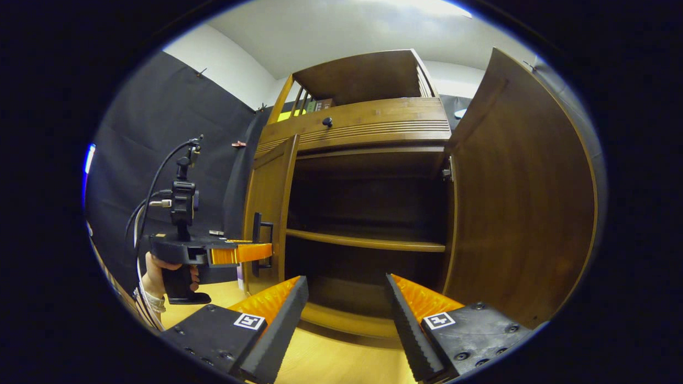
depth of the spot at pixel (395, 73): 23.1 inches
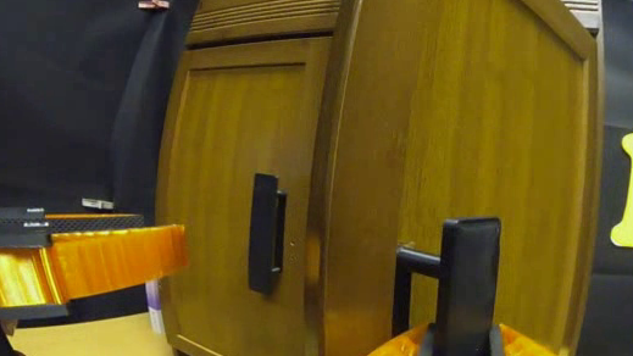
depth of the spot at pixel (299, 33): 17.6 inches
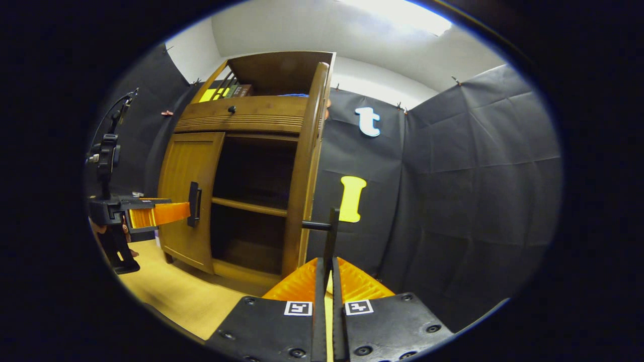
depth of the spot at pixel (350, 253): 39.0 inches
